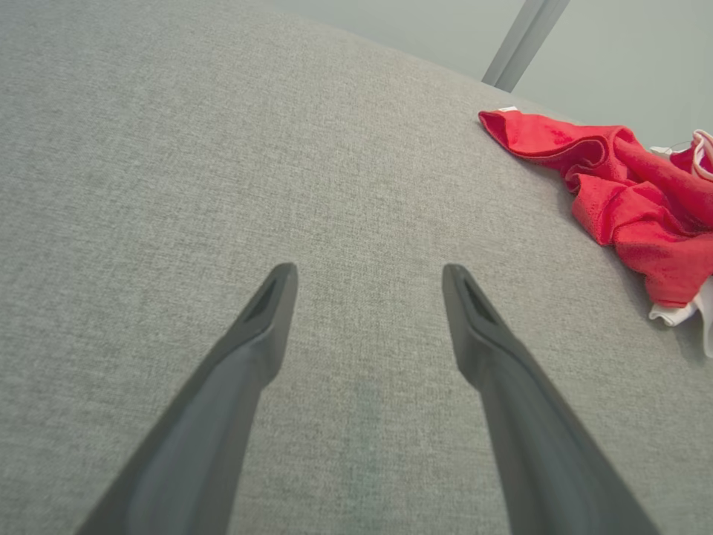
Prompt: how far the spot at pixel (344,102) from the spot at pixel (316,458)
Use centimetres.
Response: 22.2 cm.

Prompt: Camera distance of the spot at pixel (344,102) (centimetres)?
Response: 25.2 cm.

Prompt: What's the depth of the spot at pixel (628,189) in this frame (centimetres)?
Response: 24.6 cm.

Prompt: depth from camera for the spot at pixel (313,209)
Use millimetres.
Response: 182 mm.

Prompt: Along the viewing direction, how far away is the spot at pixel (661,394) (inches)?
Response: 7.4 in.

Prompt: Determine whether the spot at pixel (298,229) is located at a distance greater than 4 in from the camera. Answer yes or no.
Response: Yes.

